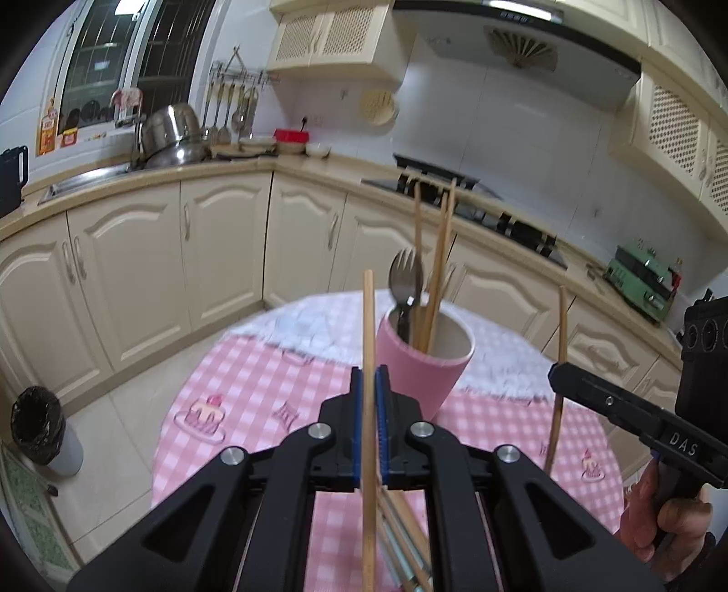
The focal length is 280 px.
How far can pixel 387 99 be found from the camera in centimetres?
118.2

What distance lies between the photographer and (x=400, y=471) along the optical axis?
0.205ft

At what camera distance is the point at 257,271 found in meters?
1.295

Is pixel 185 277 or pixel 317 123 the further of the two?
pixel 317 123

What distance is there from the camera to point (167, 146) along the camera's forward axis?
760 millimetres

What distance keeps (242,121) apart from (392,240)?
1.235 meters

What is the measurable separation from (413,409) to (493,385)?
0.963 ft

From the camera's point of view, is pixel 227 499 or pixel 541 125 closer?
pixel 227 499

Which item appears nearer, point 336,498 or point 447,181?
point 336,498

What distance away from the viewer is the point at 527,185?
1.051 meters

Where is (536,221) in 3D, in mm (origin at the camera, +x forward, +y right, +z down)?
(884, 639, -316)

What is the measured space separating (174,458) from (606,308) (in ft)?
3.147

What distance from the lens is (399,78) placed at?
1.085 metres

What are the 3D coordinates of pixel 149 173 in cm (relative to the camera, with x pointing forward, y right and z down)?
(62.3, -69.7, -42.3)

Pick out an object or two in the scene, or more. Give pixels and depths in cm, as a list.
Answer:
- cup [421,359]: 19.5 cm

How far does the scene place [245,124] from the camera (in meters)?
1.285

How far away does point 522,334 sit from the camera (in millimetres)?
772

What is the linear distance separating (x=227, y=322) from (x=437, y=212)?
1.080m
